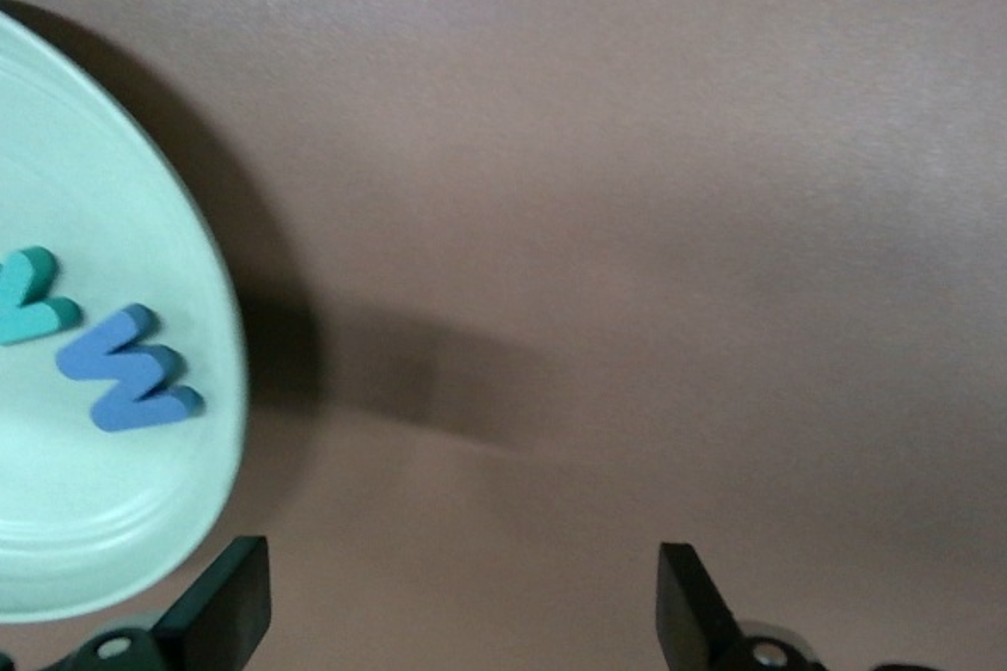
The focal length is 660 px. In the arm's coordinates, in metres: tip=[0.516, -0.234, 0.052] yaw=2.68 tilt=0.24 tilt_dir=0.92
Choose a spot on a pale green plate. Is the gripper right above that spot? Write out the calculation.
Pale green plate: at (75, 513)
Spot straight below the gripper: (482, 456)
Gap right in the image: about -0.141 m
Gap up in the image: about -0.020 m
Image right, in the arm's axes = (cos(yaw), sin(yaw)) = (cos(2.68), sin(2.68)) = (-0.895, 0.445)
Image up, in the arm's axes = (-sin(yaw), cos(yaw)) = (-0.445, -0.895)
Move = gap right * image right + gap up * image up = -0.141 * (-0.895, 0.445) + (-0.020) * (-0.445, -0.895) = (0.135, -0.045) m
New position = tip + move = (0.516, -0.234) + (0.135, -0.045) = (0.651, -0.279) m
Distance to move = sqrt(0.135^2 + (-0.045)^2) = 0.142 m
Lined up (within 0.02 m)? 0.142 >= 0.02, so no
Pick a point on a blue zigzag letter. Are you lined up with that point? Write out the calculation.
Blue zigzag letter: at (101, 353)
Spot straight below the gripper: (482, 456)
Gap right in the image: about -0.115 m
Gap up in the image: about 0.041 m
Image right, in the arm's axes = (cos(yaw), sin(yaw)) = (cos(2.68), sin(2.68)) = (-0.895, 0.445)
Image up, in the arm's axes = (-sin(yaw), cos(yaw)) = (-0.445, -0.895)
Move = gap right * image right + gap up * image up = -0.115 * (-0.895, 0.445) + 0.041 * (-0.445, -0.895) = (0.085, -0.088) m
New position = tip + move = (0.516, -0.234) + (0.085, -0.088) = (0.601, -0.322) m
Distance to move = sqrt(0.085^2 + (-0.088)^2) = 0.122 m
Lined up (within 0.02 m)? 0.122 >= 0.02, so no
